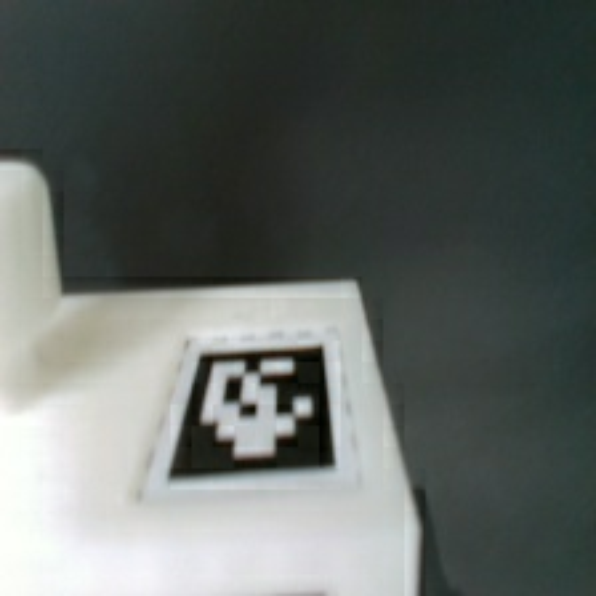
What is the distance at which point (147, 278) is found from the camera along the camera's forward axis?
137mm

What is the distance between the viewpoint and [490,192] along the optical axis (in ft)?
0.45

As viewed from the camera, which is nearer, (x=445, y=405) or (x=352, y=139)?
(x=352, y=139)

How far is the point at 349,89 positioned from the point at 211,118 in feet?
0.14

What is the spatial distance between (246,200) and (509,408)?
103 mm

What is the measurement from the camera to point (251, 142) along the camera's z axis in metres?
0.13

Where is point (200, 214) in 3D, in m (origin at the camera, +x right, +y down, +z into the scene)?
(-0.032, -0.014, 0.133)

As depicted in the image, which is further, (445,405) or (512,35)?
(445,405)

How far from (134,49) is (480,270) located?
116 millimetres

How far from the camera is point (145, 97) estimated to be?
0.410 ft

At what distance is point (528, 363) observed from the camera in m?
0.15

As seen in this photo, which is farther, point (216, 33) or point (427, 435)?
point (427, 435)

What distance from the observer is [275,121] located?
12.9cm

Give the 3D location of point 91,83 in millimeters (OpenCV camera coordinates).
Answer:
(-62, -35, 124)

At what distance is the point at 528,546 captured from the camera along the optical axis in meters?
0.17

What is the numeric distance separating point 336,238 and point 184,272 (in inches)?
1.96

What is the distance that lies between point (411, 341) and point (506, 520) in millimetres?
60

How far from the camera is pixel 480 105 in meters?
0.13

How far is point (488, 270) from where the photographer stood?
0.466 ft

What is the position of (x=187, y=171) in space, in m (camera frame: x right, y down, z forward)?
(-0.036, -0.021, 0.130)

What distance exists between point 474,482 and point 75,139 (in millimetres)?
152
